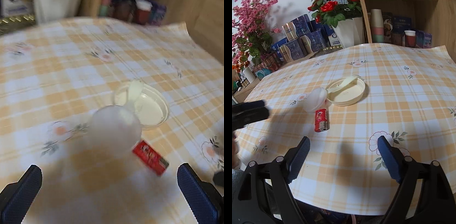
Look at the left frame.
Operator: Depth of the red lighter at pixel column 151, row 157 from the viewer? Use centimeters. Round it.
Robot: 20 cm
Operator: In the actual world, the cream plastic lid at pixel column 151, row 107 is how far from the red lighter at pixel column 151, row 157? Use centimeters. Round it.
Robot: 10 cm
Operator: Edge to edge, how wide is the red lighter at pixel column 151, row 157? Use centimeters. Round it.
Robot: 2 cm
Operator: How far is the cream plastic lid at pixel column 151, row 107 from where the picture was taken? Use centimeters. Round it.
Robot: 27 cm
